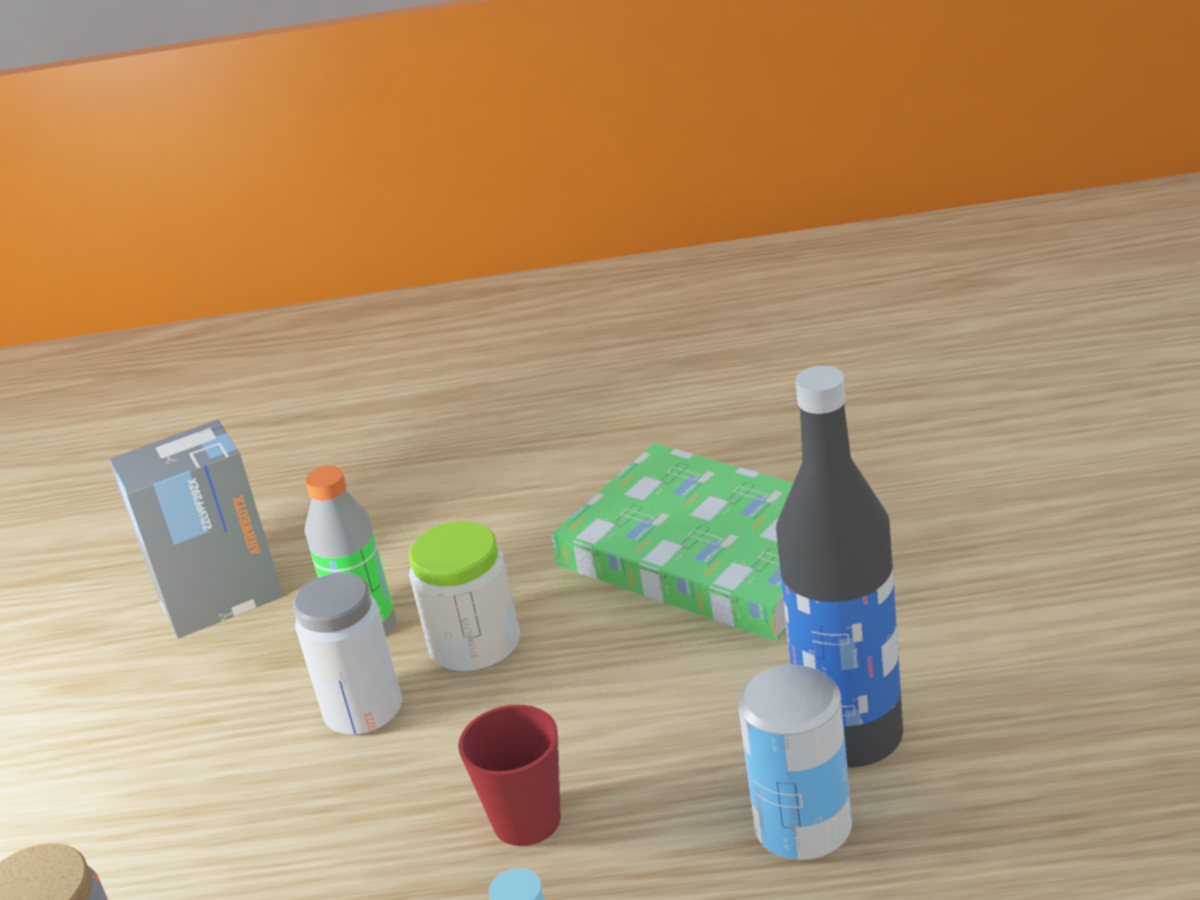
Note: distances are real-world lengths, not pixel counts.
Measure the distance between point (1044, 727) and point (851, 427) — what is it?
1.402ft

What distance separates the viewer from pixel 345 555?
1.385 meters

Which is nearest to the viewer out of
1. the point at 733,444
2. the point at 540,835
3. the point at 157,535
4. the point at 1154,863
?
the point at 1154,863

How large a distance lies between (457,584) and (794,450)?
0.391 metres

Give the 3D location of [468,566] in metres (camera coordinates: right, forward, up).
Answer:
(-0.100, 1.332, -0.089)

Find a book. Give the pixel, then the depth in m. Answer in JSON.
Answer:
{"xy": [685, 538], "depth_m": 1.436}

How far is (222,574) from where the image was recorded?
146.8 cm

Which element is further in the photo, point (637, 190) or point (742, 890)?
point (637, 190)

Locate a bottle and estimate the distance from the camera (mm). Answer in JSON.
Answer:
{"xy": [841, 574], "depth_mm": 1143}

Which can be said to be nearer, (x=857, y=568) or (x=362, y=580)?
(x=857, y=568)

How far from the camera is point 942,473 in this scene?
151.9 centimetres

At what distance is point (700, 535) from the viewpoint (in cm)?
143.7

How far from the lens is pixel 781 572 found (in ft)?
3.875

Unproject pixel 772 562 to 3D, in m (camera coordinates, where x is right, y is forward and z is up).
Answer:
(0.138, 1.393, -0.090)

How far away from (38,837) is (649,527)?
1.754ft

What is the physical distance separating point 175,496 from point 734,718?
48.8 centimetres

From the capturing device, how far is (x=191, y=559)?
1.448 m

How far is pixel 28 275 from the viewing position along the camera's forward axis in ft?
6.367

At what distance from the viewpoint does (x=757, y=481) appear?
4.888ft
